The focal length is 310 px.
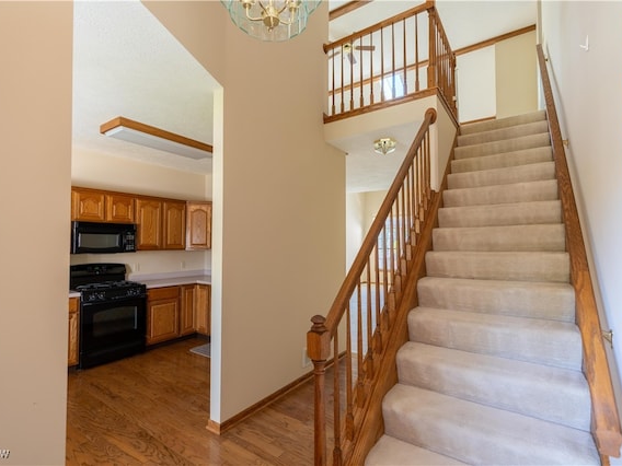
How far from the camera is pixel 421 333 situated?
6.77ft

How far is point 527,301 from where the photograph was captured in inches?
76.8

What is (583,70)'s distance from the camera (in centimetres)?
208

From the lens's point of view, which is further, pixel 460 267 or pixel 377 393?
pixel 460 267

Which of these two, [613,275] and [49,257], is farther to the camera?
[613,275]

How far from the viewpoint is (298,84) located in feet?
10.2

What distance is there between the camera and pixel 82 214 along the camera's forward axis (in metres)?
3.50

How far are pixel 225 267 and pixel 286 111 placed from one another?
1.61 meters

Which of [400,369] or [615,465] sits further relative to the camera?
[400,369]

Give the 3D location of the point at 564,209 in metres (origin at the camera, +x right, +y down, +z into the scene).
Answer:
(1.82, -0.17, 2.30)

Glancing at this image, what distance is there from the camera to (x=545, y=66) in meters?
3.89

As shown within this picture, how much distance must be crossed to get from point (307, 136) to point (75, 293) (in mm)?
3045

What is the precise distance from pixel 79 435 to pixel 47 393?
1890 millimetres

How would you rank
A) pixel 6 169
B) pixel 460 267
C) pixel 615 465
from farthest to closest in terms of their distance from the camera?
1. pixel 460 267
2. pixel 615 465
3. pixel 6 169

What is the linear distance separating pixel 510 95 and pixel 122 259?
706 cm

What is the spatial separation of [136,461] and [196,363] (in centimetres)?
162

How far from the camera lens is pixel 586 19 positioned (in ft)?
6.44

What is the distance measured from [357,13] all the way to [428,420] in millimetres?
5698

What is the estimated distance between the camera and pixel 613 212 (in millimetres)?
1461

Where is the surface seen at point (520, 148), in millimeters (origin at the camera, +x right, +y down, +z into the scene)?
(2234, -908, 3391)

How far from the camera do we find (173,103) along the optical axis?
8.20 feet

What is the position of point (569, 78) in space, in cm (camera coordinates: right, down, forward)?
(208, -125, 257)

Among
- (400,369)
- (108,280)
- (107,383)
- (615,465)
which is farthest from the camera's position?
(108,280)
